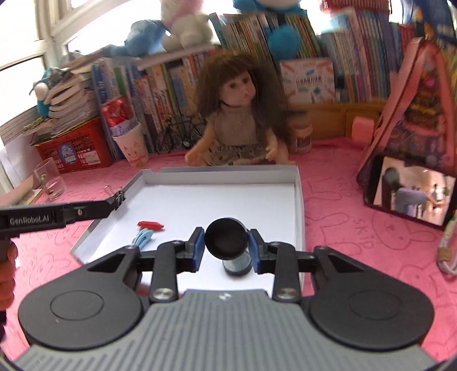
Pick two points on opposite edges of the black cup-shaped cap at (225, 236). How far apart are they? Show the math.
Real size: about 3.0 cm
Edges: (221, 218), (231, 259)
Size in the image = sqrt((231 - 221)^2 + (259 - 218)^2) = 42 px
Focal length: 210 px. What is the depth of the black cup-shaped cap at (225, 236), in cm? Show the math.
Depth = focal length * real size / size in the image = 210 * 3.0 / 42 = 15.0 cm
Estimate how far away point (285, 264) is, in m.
0.076
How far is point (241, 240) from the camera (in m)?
0.141
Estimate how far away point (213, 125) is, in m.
0.424
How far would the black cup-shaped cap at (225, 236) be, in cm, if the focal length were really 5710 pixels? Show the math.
Depth = focal length * real size / size in the image = 5710 * 3.0 / 42 = 407.9 cm
